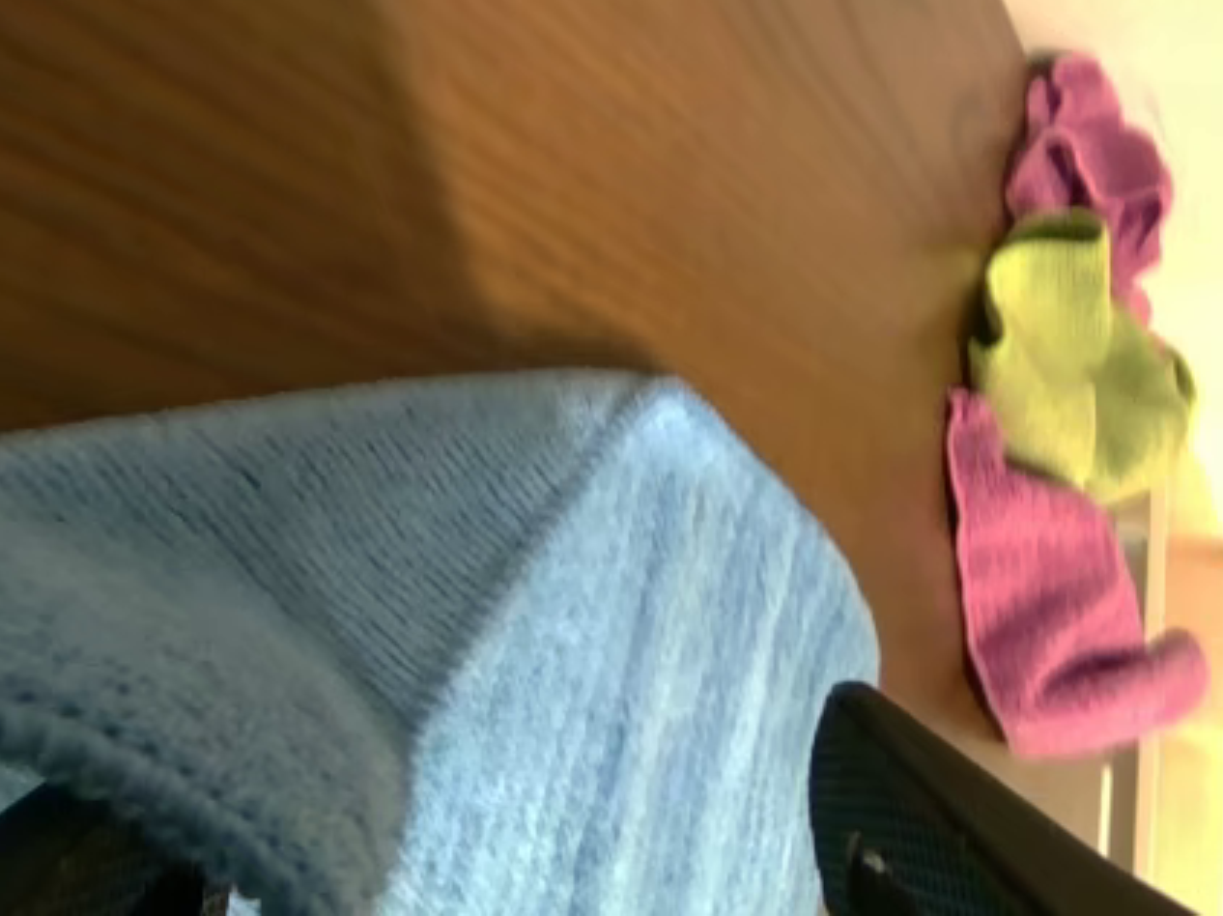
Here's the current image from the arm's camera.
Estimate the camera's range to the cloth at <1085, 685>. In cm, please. 41.6 cm
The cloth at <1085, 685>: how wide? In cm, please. 7.9 cm
